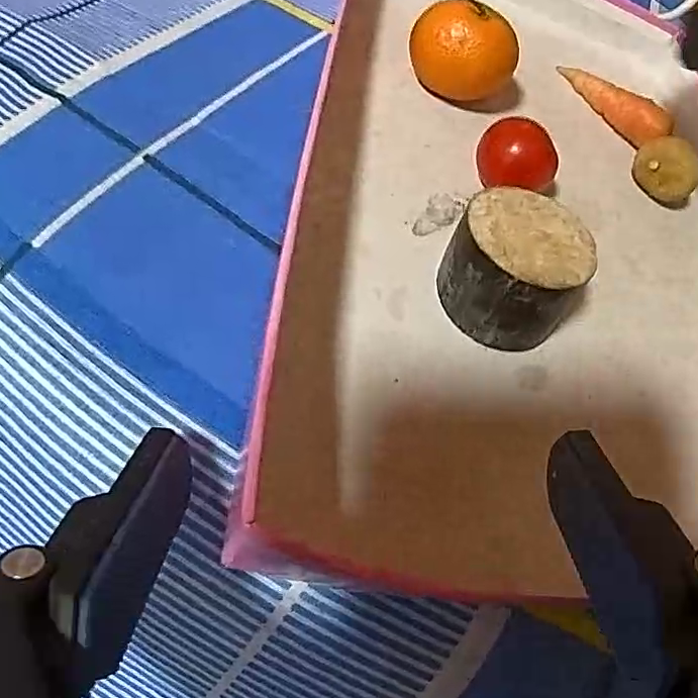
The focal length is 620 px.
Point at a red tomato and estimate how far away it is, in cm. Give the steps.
Position in the image: (514, 147)
Opposite edges: (477, 149), (557, 156)
Apparent size = √((557 − 477)² + (156 − 149)²) = 80 px
Actual size ≈ 2.5 cm
Depth = focal length × actual size / apparent size = 620 × 2.5 / 80 = 19.4 cm
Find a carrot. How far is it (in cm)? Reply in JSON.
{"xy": [632, 115], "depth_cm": 24.5}
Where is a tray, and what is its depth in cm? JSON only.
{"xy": [397, 443], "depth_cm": 13.6}
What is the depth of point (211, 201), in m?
0.163
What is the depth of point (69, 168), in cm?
15.5
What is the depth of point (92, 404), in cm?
12.4
